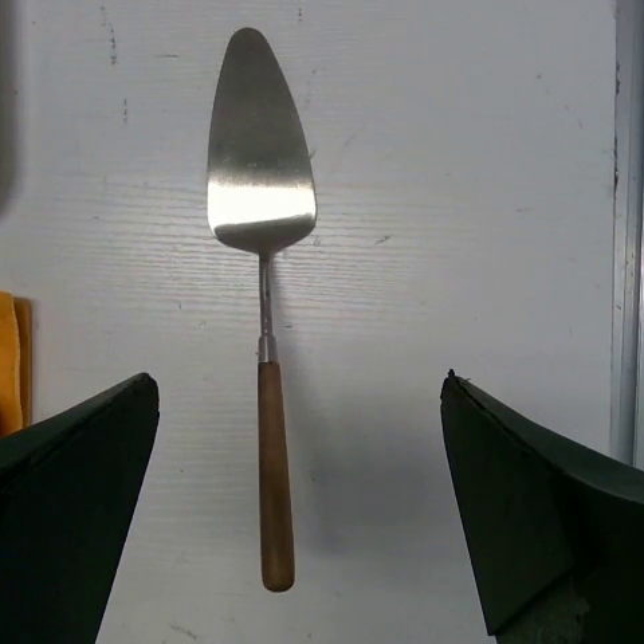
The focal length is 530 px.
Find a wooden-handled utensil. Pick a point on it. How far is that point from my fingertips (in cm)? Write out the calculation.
Where the fingertips would meet: at (298, 388), depth ≈ 14.9 cm
Wooden-handled utensil: at (262, 211), depth ≈ 28.9 cm
Ahead = object depth - fingertip depth = 28.9 - 14.9 = 14.0 cm
Right of the fingertips ≈ -2.6 cm
Down from the fingertips ≈ -8.2 cm
Total distance = √(ahead² + right² + down²) = √(14.0² + (-2.6)² + (-8.2)²) = 16.4 cm
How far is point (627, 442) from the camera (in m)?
0.29
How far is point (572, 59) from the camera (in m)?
0.28
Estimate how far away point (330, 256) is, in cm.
28.9
